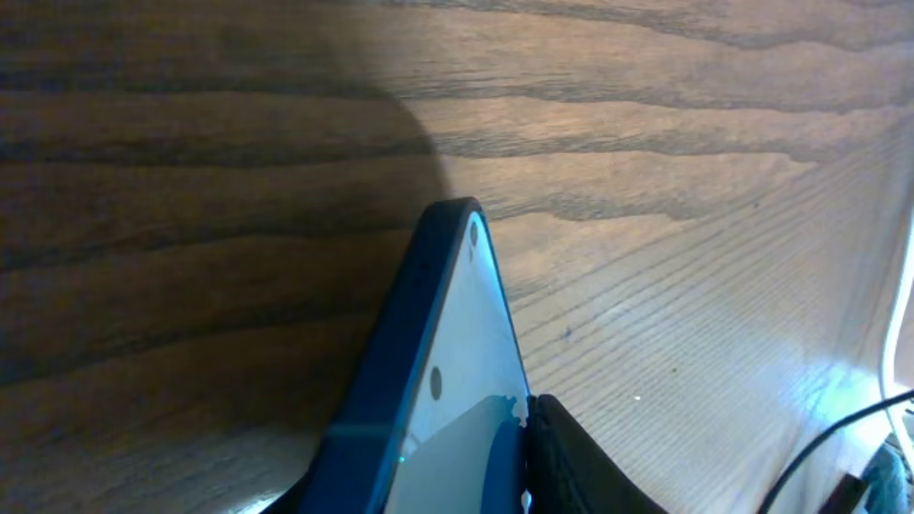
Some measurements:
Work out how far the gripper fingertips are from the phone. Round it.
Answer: 4 cm
